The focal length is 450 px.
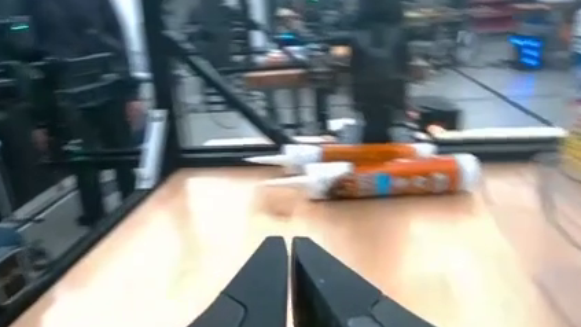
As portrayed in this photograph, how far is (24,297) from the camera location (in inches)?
15.94

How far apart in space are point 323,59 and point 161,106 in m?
0.32

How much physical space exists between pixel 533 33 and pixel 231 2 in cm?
315.3

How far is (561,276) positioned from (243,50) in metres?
2.33

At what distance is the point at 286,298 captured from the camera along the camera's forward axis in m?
0.07

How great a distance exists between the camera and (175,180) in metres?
0.74

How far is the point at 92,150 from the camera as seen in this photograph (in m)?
0.86

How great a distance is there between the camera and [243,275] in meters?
0.08

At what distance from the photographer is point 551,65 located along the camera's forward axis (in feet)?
14.67

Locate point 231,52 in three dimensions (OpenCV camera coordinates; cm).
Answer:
(-34.1, -62.3, 255.5)

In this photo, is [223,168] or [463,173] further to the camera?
[223,168]

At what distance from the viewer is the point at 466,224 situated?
0.53 metres

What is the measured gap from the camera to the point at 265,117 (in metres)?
0.77

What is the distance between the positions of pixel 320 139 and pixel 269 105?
1.29 metres

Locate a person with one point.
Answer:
(65, 30)

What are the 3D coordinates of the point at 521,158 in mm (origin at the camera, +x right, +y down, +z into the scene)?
(349, -6, 719)

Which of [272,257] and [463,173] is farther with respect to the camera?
[463,173]

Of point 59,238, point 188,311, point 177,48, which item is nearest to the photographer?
point 188,311
